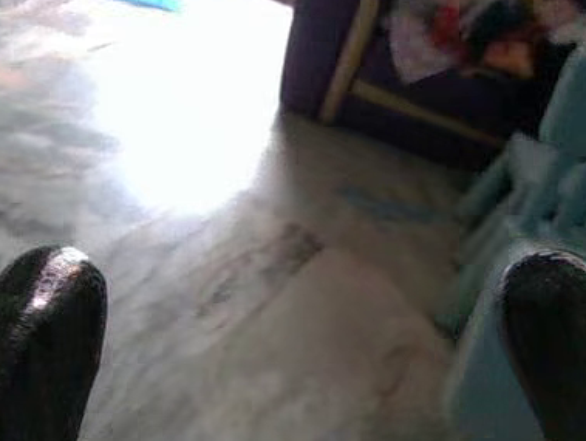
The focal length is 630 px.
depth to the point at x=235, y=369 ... 1172 mm
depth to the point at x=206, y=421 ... 1063 mm
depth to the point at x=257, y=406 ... 1120 mm
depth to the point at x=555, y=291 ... 93 mm
